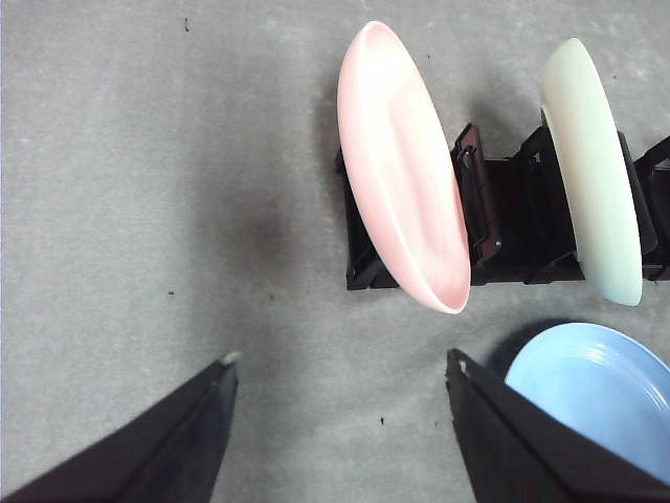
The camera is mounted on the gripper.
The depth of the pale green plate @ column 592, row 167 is 0.29 m.
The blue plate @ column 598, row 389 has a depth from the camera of 0.40 m.
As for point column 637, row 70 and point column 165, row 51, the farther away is point column 637, row 70.
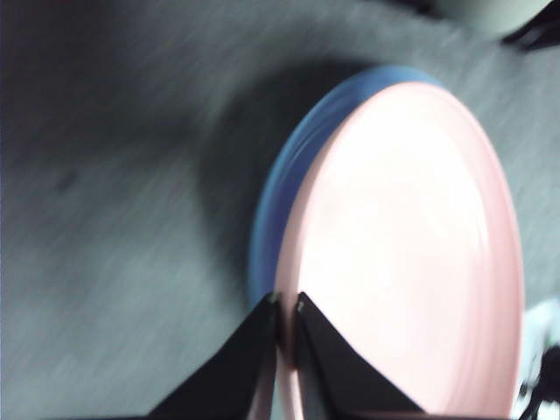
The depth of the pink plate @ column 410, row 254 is 0.21 m.
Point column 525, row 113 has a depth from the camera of 0.38 m.
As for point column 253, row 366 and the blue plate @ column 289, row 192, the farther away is the blue plate @ column 289, row 192.
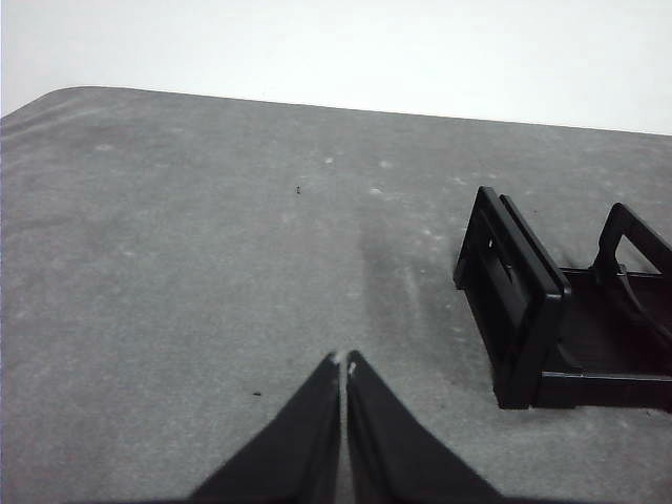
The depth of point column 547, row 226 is 0.46 m.
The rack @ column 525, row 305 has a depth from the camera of 0.25 m.
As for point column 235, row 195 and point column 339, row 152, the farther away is point column 339, row 152.
